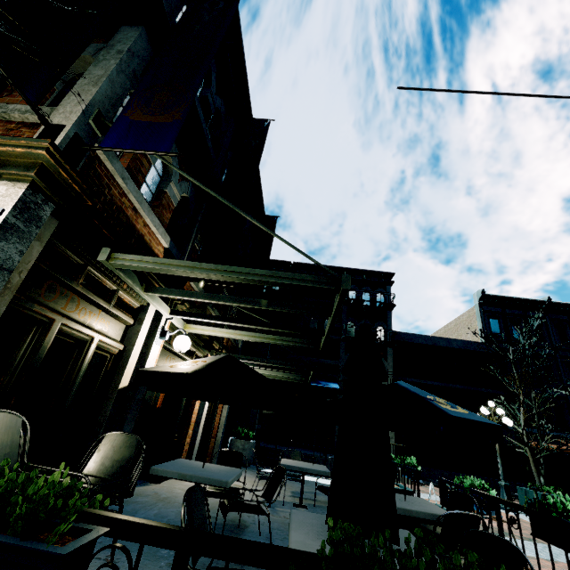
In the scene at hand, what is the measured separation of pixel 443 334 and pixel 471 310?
5425mm

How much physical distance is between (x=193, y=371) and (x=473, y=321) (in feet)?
91.9

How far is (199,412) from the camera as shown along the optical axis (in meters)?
8.11

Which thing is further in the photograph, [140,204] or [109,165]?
[140,204]

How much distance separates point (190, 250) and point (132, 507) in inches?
183

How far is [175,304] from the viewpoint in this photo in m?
5.49

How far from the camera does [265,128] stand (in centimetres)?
764

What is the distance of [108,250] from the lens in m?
3.48

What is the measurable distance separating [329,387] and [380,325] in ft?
20.1

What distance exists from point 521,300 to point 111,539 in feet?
94.1

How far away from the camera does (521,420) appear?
40.2ft

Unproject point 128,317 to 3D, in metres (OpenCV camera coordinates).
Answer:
(-2.54, 0.53, 4.64)

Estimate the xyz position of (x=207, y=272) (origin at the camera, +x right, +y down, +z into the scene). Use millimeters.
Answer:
(-917, -154, 3391)

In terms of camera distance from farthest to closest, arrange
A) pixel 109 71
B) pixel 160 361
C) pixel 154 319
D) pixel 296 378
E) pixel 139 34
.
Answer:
pixel 296 378
pixel 160 361
pixel 154 319
pixel 139 34
pixel 109 71

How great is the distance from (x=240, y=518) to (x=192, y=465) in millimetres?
1230

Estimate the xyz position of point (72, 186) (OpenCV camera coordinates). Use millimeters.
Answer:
(-2095, -971, 2811)

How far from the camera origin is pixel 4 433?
2441 mm

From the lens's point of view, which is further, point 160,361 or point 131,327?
point 160,361

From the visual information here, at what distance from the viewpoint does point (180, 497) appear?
573 cm

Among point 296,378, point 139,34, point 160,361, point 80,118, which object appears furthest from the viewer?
point 296,378

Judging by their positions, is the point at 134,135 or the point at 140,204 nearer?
the point at 134,135

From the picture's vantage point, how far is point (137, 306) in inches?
192

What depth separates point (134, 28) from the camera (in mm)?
3752
